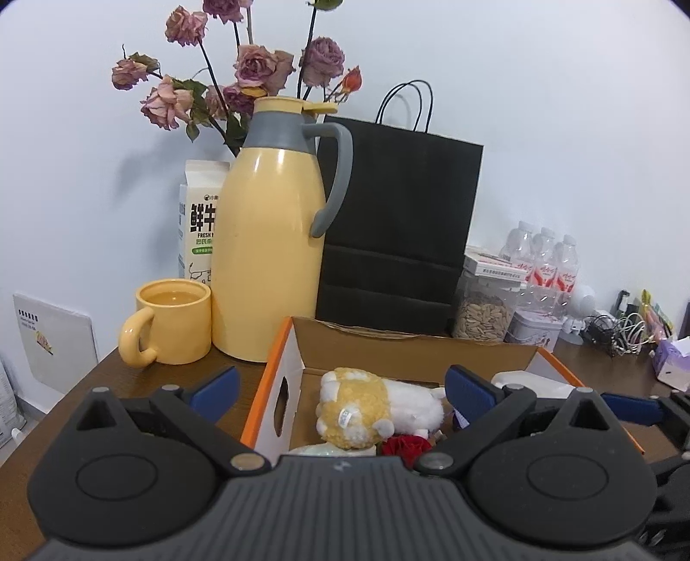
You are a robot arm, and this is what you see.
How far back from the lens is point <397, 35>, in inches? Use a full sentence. The depth of point <397, 35> is 18.6in.
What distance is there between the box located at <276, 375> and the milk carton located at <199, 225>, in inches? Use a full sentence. The real-world distance between the box located at <276, 375> and the milk carton located at <199, 225> is approximately 10.5in.
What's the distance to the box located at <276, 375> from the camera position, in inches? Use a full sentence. The box located at <276, 375> is at a depth of 10.0in.
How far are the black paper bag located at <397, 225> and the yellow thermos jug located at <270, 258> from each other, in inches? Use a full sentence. Measured point to point, the black paper bag located at <397, 225> and the yellow thermos jug located at <270, 258> are 8.7in apart.
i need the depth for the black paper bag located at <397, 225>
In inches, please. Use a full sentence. In this image, the depth of the black paper bag located at <397, 225> is roughly 18.9in.
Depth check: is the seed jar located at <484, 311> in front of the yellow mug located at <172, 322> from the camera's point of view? No
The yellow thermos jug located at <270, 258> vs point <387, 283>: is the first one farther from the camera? No
